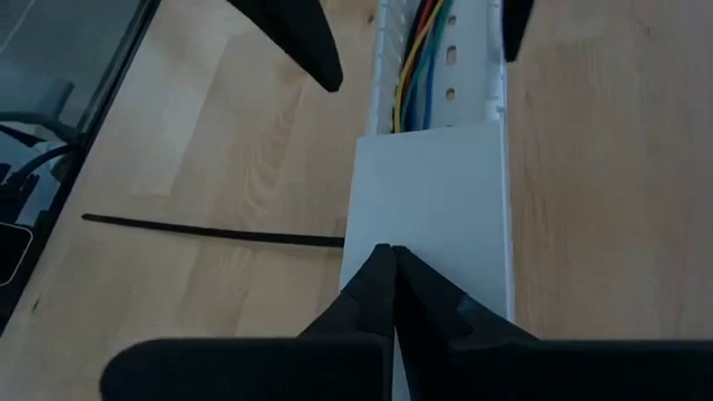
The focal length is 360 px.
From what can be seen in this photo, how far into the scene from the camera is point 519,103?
158 mm

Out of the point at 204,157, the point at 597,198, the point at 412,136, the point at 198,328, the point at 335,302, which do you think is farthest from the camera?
the point at 204,157

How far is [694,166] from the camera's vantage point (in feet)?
0.412

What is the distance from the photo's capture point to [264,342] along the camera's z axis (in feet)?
0.119

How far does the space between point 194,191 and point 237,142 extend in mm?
40

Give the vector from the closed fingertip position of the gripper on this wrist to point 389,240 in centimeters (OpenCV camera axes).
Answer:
(-0.3, -0.7, -0.4)

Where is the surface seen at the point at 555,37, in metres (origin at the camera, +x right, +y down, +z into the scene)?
(0.086, -0.074, 0.161)

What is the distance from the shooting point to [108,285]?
22.5cm

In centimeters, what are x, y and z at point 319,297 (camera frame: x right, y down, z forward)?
(-2.0, 4.4, 16.5)

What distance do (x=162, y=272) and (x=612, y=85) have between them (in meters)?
0.244

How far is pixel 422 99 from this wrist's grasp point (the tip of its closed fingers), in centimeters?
5.4

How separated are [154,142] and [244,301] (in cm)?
14.3

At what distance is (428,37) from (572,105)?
0.071 metres

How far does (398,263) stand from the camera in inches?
3.73

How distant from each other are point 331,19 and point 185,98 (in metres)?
0.116

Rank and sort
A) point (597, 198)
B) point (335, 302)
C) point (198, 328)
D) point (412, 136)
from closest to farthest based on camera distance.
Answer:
point (335, 302)
point (412, 136)
point (597, 198)
point (198, 328)

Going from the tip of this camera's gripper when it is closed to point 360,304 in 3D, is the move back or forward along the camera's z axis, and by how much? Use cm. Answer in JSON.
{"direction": "back", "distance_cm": 3.9}

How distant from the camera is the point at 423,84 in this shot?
12.0 cm

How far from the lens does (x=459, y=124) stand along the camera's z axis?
11.0 cm

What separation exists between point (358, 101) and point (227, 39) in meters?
0.127

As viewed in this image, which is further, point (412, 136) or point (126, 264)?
point (126, 264)

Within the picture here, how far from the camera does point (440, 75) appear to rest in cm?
11.8

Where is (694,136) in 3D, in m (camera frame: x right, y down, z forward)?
(0.119, -0.023, 0.128)

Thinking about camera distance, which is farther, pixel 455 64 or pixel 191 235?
pixel 191 235

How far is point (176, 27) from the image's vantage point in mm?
282

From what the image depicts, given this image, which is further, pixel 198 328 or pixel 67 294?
pixel 67 294

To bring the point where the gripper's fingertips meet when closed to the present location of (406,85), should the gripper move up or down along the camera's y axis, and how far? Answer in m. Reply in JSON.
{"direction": "up", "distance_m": 0.059}
